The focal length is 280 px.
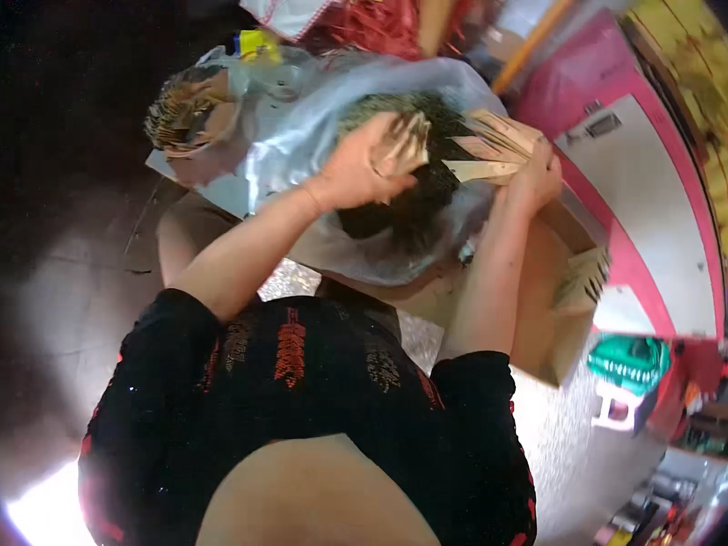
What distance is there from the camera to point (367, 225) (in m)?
0.402

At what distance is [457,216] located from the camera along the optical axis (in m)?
0.408

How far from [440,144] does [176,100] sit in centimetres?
43.7

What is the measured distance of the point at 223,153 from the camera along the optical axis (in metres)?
0.397

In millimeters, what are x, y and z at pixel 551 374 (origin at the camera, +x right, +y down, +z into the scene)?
(413, 229, 488)

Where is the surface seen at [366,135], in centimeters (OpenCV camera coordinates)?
(0.2, -13.6, 25.3)

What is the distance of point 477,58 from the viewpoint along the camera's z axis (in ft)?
1.972

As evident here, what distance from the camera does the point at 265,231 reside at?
0.875 feet

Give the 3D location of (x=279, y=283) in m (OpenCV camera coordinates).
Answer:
(-0.295, 0.038, 0.943)

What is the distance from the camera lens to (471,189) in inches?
15.96

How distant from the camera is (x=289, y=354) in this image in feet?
0.729

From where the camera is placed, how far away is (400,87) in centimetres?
37.8

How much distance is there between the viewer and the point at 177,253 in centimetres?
34.9

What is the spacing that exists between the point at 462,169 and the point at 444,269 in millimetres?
205
